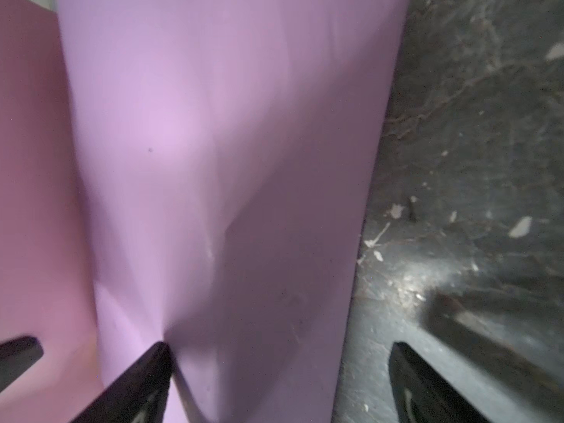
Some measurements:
- Camera distance of the spot at (526,205)?
- about 7.6 cm
- the spot at (109,326) further from lens than the bare floor @ (529,134)
- yes
- The lilac paper @ (209,134) — depth?
- about 5.8 cm
